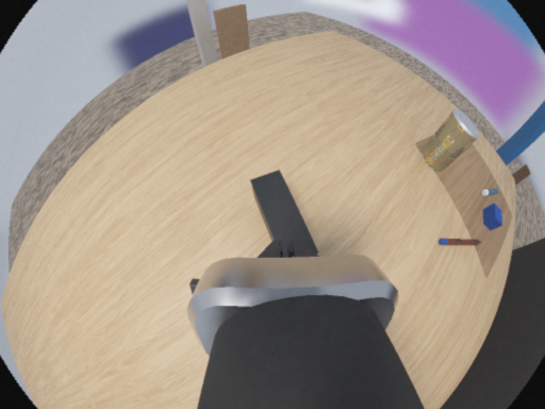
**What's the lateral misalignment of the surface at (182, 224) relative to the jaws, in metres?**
0.137 m to the left

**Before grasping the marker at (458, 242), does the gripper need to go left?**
no

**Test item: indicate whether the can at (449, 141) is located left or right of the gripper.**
right

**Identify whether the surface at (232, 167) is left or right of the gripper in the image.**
left

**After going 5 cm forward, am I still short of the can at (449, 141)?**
yes

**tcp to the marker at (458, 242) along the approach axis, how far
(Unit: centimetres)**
6.8 cm

